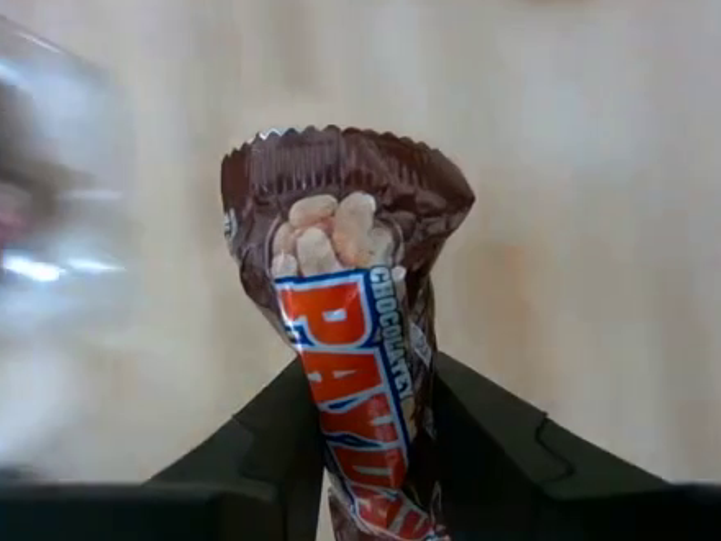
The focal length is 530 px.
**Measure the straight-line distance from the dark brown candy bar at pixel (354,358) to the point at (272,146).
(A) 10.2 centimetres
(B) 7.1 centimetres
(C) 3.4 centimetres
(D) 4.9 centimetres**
(C) 3.4 centimetres

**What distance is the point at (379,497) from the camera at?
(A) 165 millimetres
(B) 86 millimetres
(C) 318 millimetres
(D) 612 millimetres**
(B) 86 millimetres

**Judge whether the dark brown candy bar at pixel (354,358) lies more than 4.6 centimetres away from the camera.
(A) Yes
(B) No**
(A) Yes

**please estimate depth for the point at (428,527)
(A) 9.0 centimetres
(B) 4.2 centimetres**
(A) 9.0 centimetres

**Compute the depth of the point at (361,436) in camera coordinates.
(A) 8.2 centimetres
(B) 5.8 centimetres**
(A) 8.2 centimetres

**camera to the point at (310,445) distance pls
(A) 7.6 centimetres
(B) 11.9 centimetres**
(A) 7.6 centimetres

